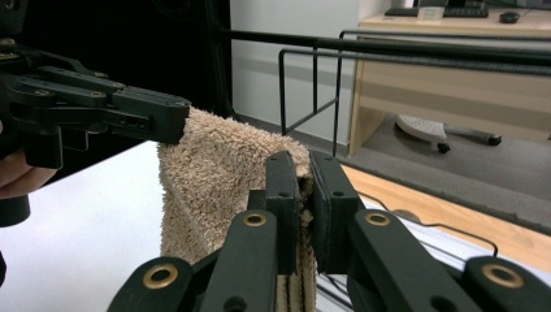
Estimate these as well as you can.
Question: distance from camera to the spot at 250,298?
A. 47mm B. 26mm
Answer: A

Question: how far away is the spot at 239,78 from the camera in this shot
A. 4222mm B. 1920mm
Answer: B

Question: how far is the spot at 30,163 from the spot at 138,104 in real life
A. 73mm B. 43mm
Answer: A

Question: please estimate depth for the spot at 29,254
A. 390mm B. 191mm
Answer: A

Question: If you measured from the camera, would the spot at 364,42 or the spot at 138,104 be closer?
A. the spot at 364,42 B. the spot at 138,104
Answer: B

